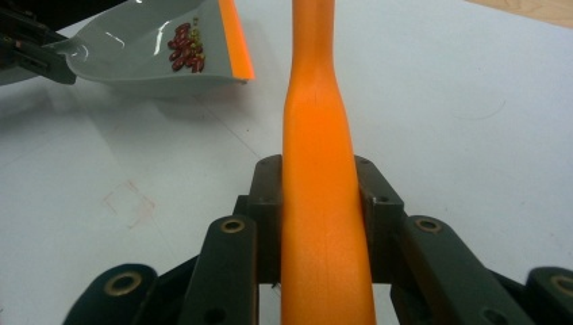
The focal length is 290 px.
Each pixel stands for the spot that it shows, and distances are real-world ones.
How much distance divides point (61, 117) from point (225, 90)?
0.178 metres

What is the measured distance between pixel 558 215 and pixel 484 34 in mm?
197

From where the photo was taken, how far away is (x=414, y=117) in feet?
0.782

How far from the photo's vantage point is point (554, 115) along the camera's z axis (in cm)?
21.9

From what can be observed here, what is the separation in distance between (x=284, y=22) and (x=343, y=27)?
7.4 centimetres

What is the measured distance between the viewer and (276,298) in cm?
17.1

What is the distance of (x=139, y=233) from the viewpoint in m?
0.211

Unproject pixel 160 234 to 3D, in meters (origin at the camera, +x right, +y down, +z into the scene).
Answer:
(-0.089, 0.052, 0.208)

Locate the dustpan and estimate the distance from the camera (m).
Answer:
(137, 46), 0.341 m

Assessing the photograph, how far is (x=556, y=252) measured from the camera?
0.540 feet

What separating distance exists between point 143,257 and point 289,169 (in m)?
0.159

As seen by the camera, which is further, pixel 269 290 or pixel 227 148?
pixel 227 148

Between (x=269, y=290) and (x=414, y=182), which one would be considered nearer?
(x=269, y=290)

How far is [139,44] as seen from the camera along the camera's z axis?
0.343m

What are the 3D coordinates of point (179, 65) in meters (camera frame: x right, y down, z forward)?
(-0.111, -0.100, 0.304)

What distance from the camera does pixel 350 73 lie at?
282 mm

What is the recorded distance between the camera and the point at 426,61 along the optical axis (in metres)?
0.278

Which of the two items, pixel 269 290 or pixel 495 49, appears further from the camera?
pixel 495 49

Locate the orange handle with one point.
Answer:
[320,136]
